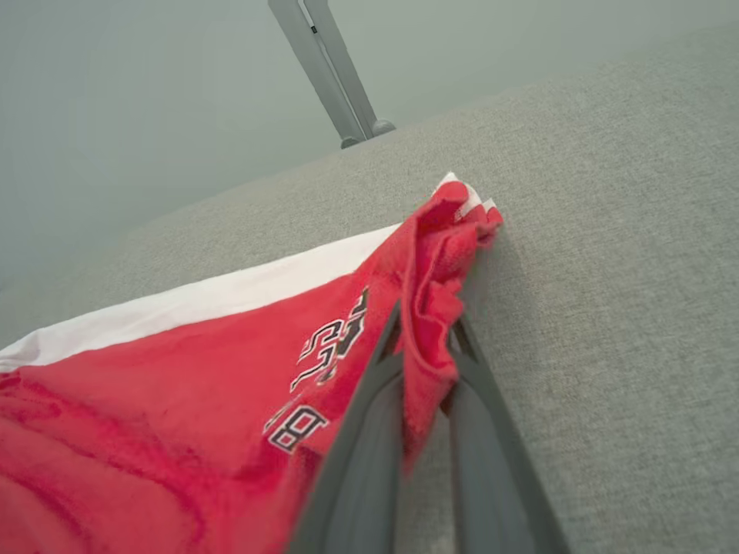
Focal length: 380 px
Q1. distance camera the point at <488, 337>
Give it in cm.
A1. 15.3

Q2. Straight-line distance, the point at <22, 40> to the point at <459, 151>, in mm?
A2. 657

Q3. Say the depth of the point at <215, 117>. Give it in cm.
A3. 60.1

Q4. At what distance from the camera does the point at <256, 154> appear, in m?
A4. 0.638

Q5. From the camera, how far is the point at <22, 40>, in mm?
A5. 541

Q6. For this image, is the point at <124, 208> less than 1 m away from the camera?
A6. Yes

